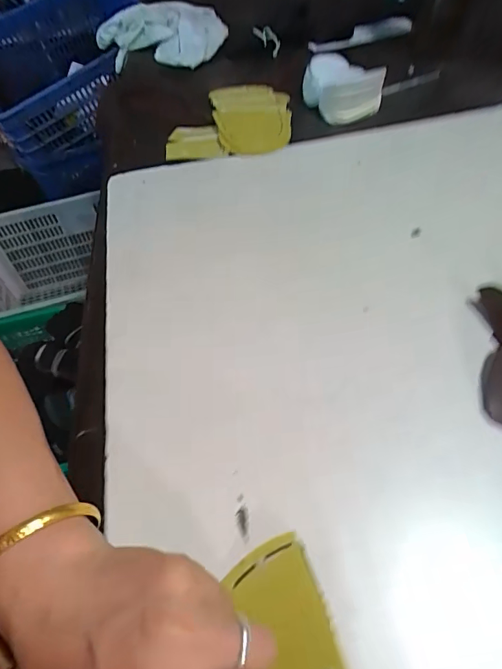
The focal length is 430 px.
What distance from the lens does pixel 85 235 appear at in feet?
4.61

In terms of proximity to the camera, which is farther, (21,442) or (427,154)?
(427,154)

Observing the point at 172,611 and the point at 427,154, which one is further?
the point at 427,154

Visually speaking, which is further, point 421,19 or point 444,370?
point 421,19

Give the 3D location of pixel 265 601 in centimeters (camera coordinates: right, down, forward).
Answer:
(0.8, 14.4, 23.2)

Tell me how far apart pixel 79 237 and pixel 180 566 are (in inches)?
54.54

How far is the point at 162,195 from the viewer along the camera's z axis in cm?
52.6

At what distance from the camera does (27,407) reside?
262 mm

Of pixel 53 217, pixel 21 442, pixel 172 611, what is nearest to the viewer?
pixel 172 611

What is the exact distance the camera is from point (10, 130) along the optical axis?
1343 millimetres

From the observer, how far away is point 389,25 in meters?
0.84

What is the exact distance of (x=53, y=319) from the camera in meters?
1.03

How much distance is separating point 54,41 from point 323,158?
5.818ft

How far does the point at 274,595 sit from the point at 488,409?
196 mm

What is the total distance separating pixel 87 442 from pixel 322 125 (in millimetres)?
487

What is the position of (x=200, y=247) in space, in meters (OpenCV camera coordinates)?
(-0.061, -0.105, 0.515)

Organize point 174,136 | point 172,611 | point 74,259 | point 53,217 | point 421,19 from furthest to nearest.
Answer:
1. point 74,259
2. point 53,217
3. point 421,19
4. point 174,136
5. point 172,611

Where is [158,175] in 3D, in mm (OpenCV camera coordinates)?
(-113, -195, 524)

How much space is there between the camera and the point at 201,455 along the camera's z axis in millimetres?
293

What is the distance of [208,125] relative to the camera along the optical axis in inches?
23.27

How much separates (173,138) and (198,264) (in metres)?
0.21

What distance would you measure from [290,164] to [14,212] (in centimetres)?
105.9

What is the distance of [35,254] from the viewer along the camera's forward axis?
1.41 m
